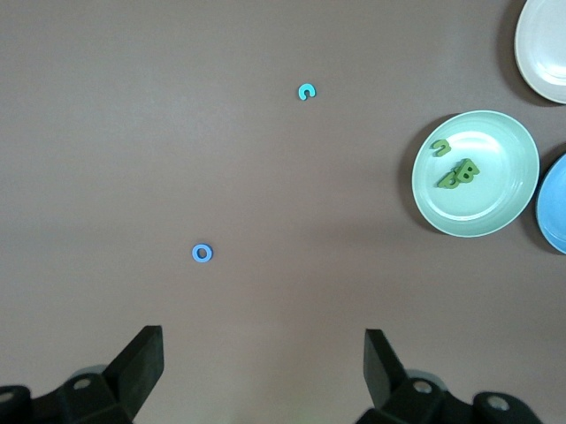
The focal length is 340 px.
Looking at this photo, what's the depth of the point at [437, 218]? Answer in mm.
556 mm
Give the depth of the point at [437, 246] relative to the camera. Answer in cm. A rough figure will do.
58 cm
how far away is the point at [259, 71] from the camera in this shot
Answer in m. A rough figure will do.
0.52 m
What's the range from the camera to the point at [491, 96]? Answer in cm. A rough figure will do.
53 cm
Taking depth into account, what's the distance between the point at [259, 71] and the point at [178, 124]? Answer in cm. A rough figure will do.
15 cm
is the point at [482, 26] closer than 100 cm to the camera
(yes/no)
Yes
